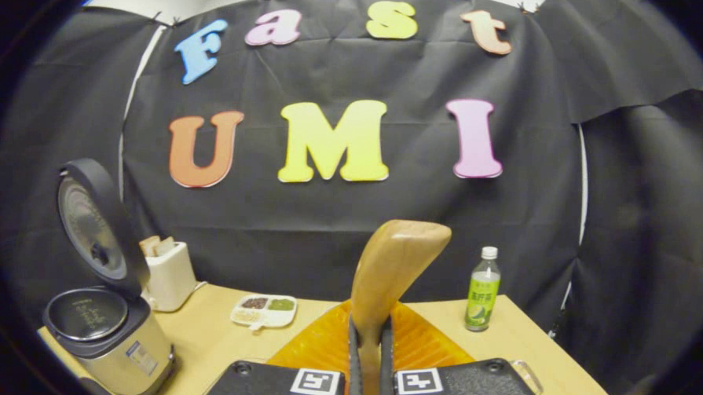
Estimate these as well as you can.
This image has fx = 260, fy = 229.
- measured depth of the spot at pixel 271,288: 79.7 centimeters
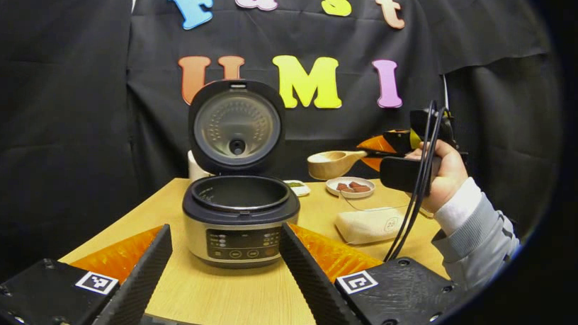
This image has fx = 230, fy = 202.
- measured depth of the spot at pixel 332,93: 110.3 centimeters
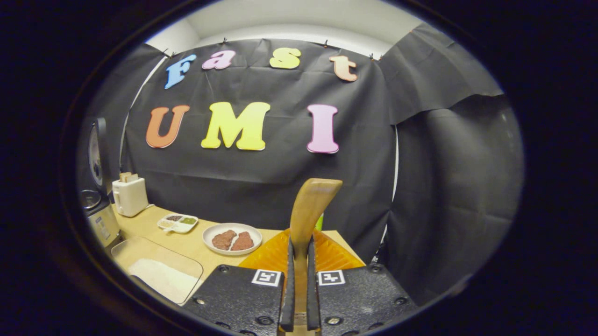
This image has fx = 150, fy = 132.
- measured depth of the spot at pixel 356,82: 75.4 centimeters
